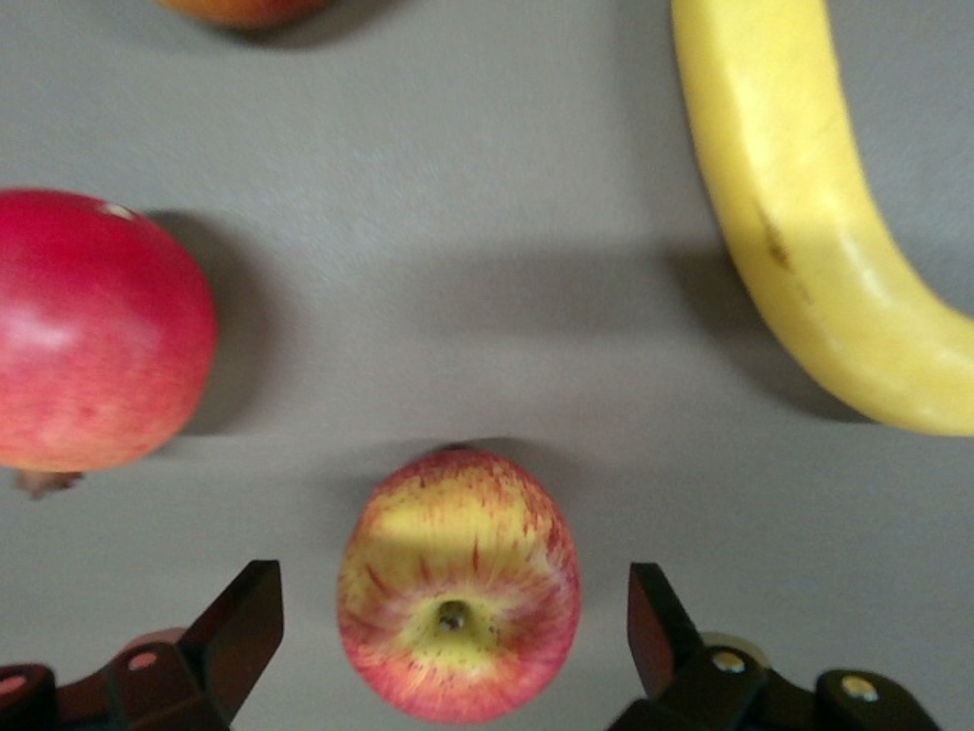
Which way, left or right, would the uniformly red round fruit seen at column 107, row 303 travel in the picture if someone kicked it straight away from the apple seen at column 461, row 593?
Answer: left
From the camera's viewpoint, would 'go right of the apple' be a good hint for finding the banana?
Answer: yes
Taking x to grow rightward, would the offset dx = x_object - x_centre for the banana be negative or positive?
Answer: positive
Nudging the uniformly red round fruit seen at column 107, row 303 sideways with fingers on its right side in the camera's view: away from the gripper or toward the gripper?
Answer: away from the gripper
